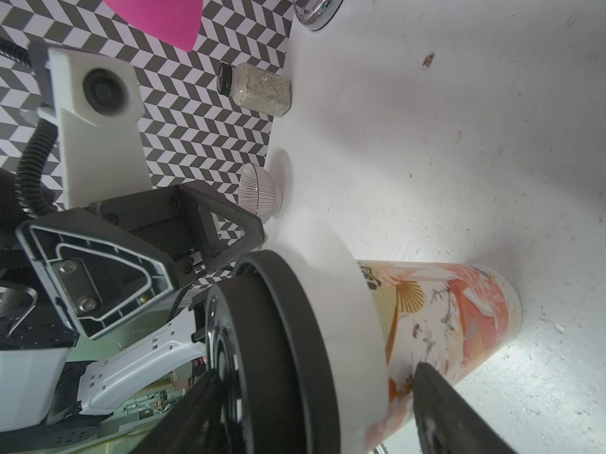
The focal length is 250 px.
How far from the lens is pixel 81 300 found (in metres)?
0.13

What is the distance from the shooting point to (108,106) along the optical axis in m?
0.15

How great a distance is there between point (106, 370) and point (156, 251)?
0.34m

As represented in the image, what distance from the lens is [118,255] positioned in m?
0.12

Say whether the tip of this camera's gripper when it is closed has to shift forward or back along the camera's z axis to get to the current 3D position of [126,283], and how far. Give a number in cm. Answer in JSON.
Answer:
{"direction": "forward", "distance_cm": 4.7}

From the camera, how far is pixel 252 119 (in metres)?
0.52

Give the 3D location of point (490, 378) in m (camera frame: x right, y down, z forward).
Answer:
(0.135, 0.103, 0.183)

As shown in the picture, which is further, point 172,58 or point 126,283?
point 172,58

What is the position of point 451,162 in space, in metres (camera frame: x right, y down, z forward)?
(0.123, -0.049, 0.214)

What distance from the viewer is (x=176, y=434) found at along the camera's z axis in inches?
2.66

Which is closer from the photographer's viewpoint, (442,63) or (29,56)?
(29,56)

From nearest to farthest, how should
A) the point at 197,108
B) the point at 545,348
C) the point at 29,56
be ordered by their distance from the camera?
the point at 29,56, the point at 545,348, the point at 197,108

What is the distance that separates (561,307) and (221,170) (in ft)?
1.81

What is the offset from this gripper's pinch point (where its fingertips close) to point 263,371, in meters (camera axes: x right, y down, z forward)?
(-0.010, -0.019, -0.029)

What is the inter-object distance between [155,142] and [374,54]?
410mm

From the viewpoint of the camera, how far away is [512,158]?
18.0 centimetres

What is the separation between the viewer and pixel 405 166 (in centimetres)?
25.0

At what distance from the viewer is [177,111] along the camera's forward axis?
46.7 centimetres

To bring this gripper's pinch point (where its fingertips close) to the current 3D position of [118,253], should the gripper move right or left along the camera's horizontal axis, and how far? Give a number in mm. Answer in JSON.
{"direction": "left", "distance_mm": 88}

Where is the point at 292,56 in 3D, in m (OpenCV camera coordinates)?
(-0.016, -0.264, 0.430)

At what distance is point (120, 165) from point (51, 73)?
1.99 inches

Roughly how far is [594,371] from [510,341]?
38 millimetres

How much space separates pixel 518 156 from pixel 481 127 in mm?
34

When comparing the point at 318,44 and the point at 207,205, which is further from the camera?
the point at 318,44

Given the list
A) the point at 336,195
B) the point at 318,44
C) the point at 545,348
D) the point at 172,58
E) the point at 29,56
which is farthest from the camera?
the point at 172,58

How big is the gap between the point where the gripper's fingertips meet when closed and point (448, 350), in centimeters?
6.1

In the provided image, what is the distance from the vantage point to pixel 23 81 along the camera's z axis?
36.5 cm
